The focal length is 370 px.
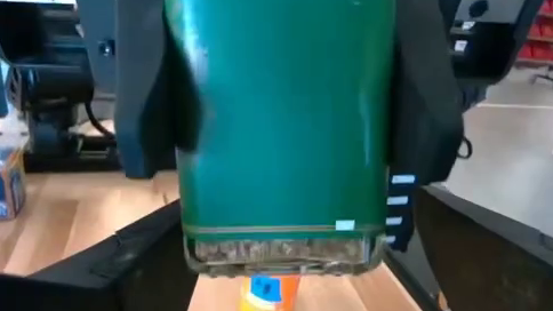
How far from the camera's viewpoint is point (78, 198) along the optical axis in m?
0.44

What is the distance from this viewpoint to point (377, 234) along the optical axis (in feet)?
0.26

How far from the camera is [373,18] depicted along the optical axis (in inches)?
2.71

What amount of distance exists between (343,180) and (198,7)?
44 mm

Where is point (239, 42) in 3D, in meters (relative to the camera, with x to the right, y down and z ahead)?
(-0.007, -0.021, 0.069)

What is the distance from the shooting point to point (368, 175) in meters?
0.08

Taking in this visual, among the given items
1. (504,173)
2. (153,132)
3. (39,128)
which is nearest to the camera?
(153,132)

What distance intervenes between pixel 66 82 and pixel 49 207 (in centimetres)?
14.9

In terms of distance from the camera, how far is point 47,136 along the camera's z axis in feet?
1.51

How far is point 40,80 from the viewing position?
420 millimetres

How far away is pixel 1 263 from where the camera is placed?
336mm

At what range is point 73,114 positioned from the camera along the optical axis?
47.5 cm

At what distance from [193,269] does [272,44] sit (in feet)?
0.17

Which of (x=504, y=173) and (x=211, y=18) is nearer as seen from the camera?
(x=211, y=18)

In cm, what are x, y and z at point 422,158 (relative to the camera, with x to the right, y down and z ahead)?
(2.5, 0.0, 6.5)

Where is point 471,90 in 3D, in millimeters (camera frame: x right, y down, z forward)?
(77, -26, 145)

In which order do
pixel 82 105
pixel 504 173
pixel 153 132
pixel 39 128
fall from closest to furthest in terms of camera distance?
1. pixel 153 132
2. pixel 39 128
3. pixel 82 105
4. pixel 504 173

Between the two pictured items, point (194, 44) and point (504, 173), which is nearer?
point (194, 44)

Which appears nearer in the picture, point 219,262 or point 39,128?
point 219,262

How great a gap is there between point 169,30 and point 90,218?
39.8 cm

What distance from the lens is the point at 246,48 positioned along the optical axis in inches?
2.74

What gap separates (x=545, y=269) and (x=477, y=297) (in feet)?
0.07

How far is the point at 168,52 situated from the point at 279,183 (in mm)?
34
